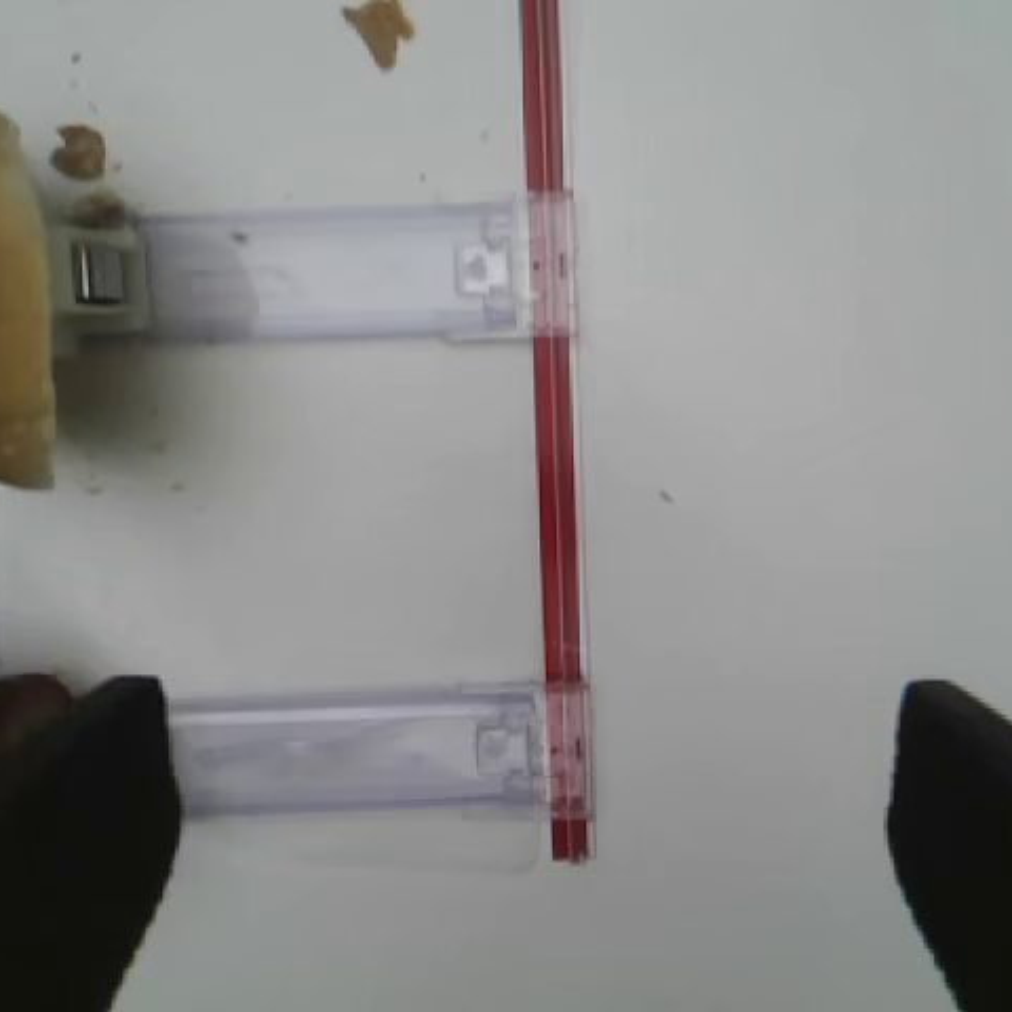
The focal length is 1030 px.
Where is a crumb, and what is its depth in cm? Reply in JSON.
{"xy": [81, 157], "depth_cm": 27.5}
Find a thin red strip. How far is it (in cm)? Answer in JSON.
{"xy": [545, 135], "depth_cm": 27.3}
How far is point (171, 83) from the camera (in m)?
0.273
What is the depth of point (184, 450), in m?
0.282
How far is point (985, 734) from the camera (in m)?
0.101
